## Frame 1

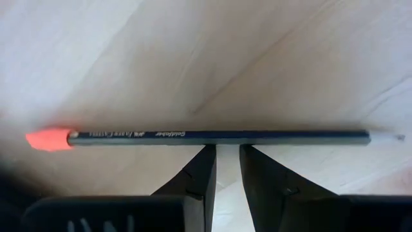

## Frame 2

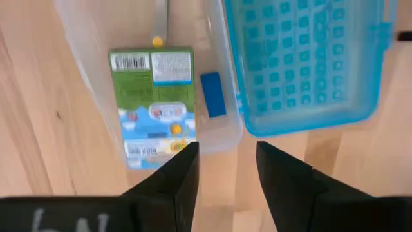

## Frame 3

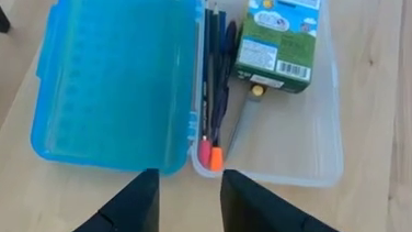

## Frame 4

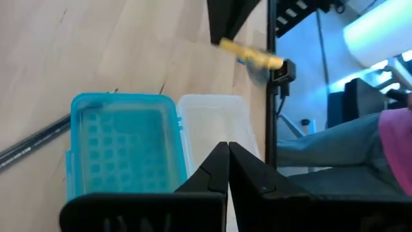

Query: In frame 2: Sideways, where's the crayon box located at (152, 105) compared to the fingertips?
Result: 2 inches to the left.
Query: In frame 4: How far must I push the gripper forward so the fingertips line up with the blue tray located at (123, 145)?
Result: 6 inches.
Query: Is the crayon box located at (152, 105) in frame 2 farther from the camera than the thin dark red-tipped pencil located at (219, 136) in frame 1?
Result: Yes.
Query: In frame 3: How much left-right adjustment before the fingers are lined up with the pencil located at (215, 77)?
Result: 2 inches to the right.
